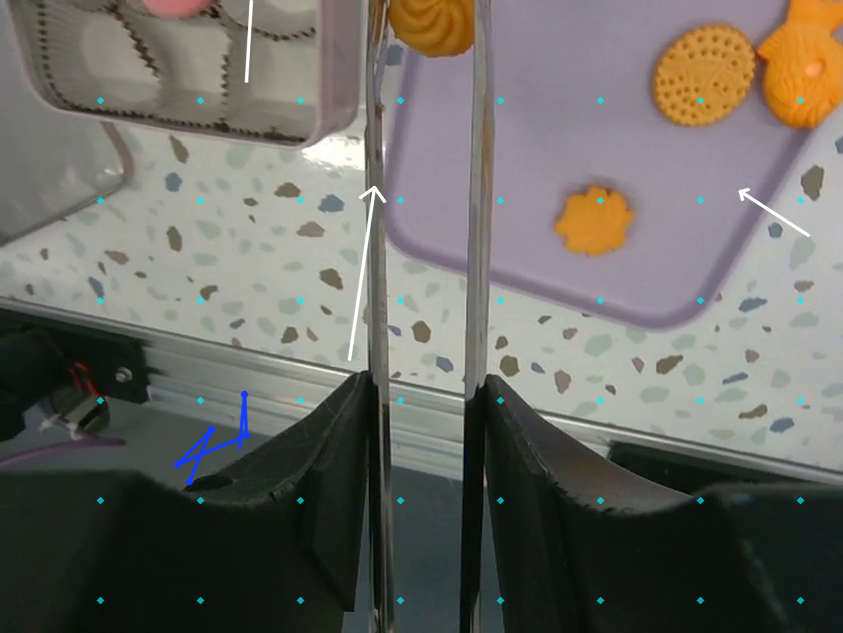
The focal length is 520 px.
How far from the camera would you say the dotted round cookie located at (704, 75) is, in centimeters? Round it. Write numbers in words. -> twenty-six centimetres
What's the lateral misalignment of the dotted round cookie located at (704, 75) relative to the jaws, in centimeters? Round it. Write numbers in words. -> right: fourteen centimetres
